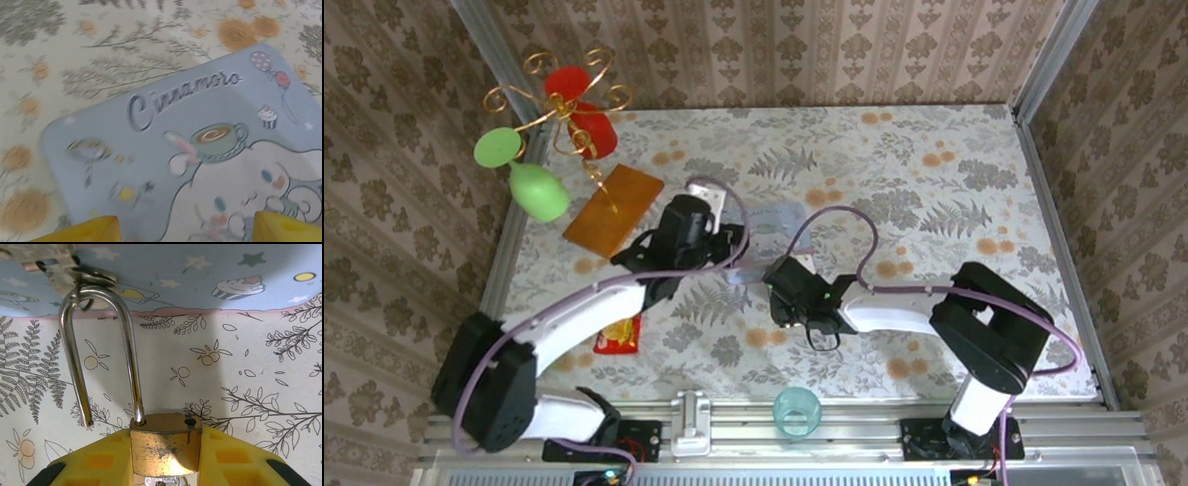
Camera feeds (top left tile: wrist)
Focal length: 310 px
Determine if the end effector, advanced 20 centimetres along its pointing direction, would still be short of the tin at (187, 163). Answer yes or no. no
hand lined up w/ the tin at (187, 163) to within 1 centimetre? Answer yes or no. no
